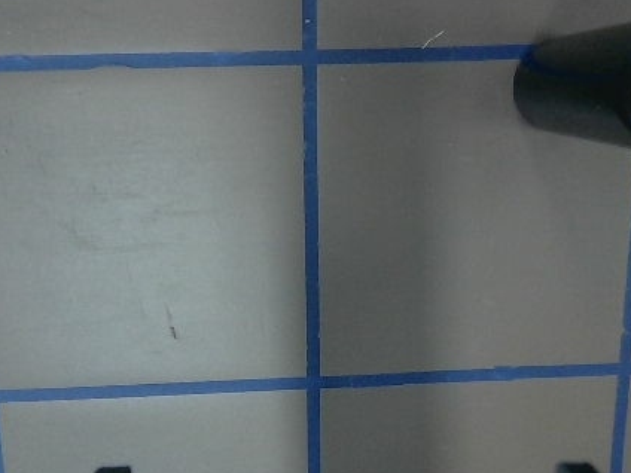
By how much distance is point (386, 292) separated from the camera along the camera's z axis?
0.512m

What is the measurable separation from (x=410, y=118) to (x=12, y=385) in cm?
35.0

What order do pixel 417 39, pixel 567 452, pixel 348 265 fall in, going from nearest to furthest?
pixel 417 39 → pixel 348 265 → pixel 567 452

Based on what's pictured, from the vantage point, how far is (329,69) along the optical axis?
1.554 feet

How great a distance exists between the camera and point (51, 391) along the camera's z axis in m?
0.506

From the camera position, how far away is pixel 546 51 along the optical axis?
44.7 centimetres

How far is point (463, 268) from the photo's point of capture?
0.513m

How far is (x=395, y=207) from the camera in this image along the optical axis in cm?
49.9

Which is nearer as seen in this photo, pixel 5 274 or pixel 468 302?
pixel 5 274

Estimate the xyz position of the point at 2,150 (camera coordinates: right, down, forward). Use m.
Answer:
(-0.216, -0.059, 0.465)

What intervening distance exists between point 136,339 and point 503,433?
29.3 centimetres

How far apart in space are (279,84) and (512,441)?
329 millimetres

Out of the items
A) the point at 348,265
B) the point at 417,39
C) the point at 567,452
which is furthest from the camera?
the point at 567,452

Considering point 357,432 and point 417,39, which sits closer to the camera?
point 417,39

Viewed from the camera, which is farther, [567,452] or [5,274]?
[567,452]

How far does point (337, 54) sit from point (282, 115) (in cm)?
5.6

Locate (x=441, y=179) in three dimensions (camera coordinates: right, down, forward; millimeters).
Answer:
(90, -41, 497)

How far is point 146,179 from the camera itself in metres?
0.479

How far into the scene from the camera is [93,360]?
19.83 inches

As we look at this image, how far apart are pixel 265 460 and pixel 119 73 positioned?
30.8 centimetres

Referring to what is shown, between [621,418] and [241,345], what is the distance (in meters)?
0.304

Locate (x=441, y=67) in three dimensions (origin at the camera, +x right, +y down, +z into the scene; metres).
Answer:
(0.087, -0.117, 0.480)

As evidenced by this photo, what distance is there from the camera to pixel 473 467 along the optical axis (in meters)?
0.550
